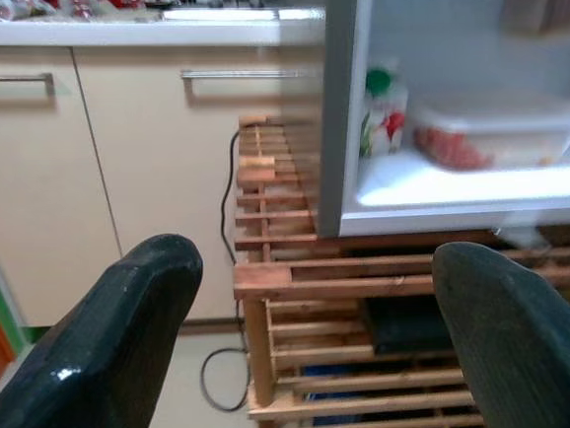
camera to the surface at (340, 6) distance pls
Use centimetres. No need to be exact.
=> About 30 cm.
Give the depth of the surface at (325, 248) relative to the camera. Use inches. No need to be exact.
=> About 16 in.
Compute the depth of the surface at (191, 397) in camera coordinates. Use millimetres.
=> About 912 mm.
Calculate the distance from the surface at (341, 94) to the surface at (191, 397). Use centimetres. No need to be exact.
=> About 82 cm.
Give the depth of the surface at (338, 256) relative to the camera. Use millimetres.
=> About 414 mm.
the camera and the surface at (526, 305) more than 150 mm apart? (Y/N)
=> N.
